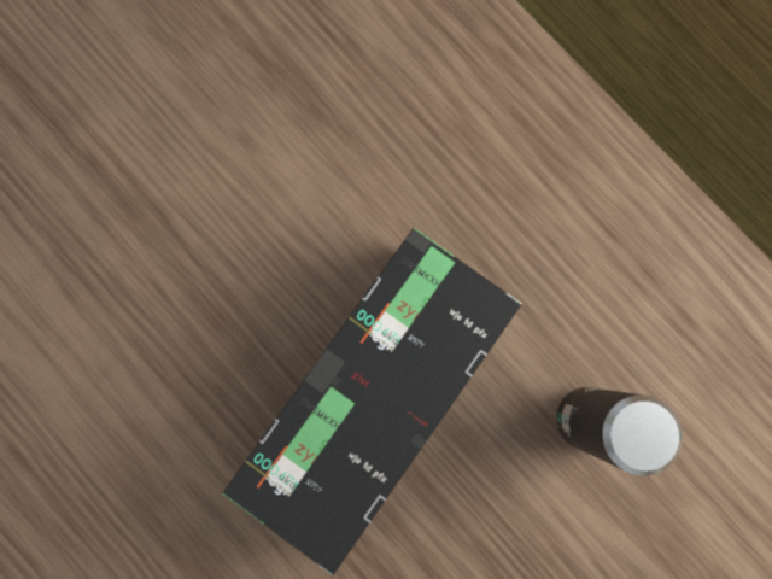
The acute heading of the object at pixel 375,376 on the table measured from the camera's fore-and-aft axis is 35 degrees.
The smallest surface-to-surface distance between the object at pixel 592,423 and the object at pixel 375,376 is 8.4 cm.
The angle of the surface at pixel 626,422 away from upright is 90 degrees.
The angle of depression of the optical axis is 84 degrees.
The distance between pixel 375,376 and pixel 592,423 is 15.6 cm.
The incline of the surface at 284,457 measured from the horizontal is 0 degrees.
